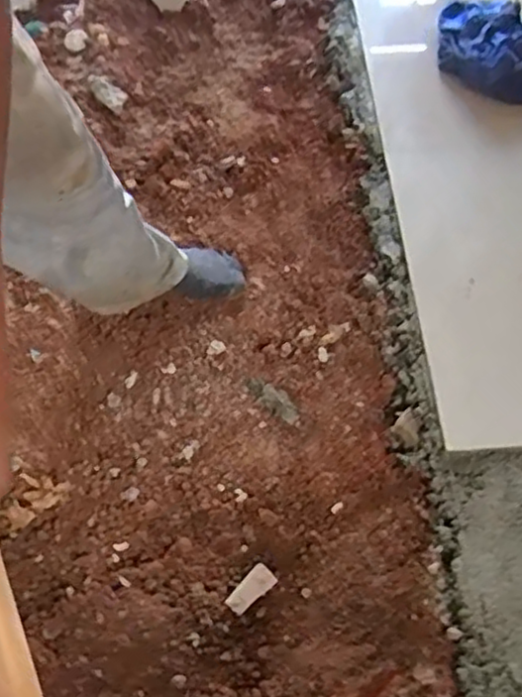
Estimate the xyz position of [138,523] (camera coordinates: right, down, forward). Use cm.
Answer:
(-16.6, 23.7, 92.0)

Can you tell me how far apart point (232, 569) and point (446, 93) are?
0.956 metres

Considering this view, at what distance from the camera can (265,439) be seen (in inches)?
39.25

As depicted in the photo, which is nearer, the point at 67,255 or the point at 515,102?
the point at 67,255

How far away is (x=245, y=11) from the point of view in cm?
150.1

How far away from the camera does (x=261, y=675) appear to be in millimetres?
833

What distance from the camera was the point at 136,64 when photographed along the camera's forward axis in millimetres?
1412

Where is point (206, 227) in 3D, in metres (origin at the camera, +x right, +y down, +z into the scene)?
(-0.093, -0.204, 1.205)

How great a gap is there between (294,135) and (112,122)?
0.341 metres

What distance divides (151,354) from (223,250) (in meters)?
0.231

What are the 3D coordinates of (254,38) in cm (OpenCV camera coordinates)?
(-1.3, -62.5, 145.9)

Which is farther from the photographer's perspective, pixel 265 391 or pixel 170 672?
pixel 265 391

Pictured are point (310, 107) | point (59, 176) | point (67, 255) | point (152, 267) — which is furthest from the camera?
point (310, 107)

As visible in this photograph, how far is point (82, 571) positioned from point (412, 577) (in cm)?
43.5

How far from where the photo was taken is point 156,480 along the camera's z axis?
961 millimetres

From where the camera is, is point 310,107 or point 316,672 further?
point 310,107

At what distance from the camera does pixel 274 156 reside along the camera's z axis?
1313 millimetres

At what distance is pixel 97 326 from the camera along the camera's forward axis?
3.596 feet

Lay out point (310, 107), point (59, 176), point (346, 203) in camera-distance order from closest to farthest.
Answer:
point (59, 176) → point (346, 203) → point (310, 107)

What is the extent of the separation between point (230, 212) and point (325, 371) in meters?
0.355

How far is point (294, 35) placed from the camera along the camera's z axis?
1445 millimetres

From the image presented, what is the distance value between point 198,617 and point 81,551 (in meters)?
0.178

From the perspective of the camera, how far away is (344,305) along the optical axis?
112.6cm
